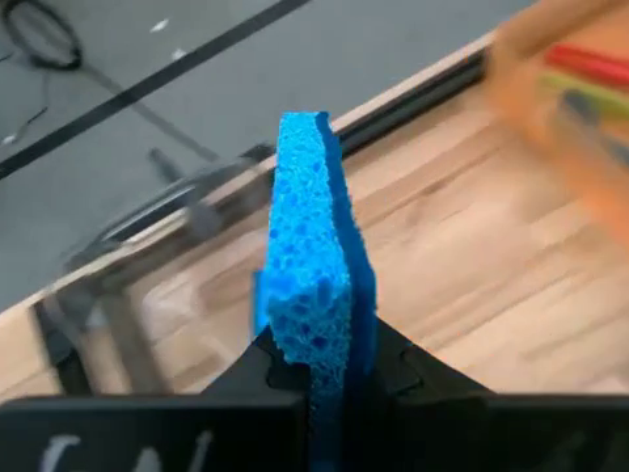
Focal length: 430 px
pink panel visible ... no
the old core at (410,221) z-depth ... not found
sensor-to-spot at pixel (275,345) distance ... 7.3 centimeters
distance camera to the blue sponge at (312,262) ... 7.0 centimeters
